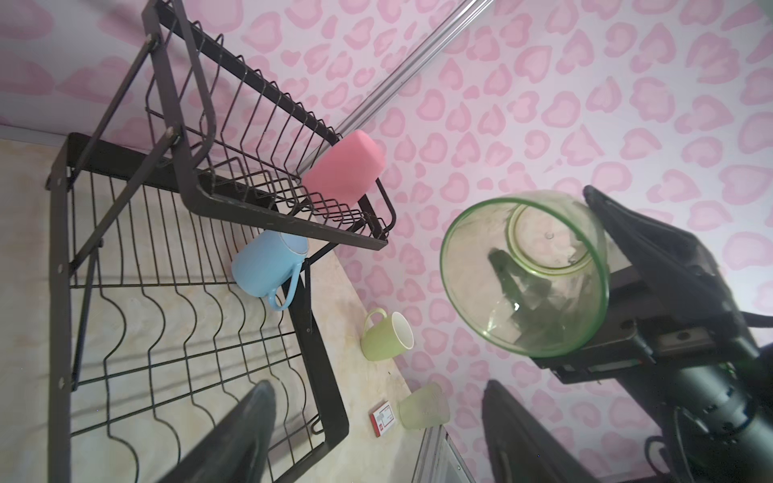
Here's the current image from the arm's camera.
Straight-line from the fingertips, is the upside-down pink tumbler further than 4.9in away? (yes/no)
yes
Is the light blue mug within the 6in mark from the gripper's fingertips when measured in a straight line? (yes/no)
no
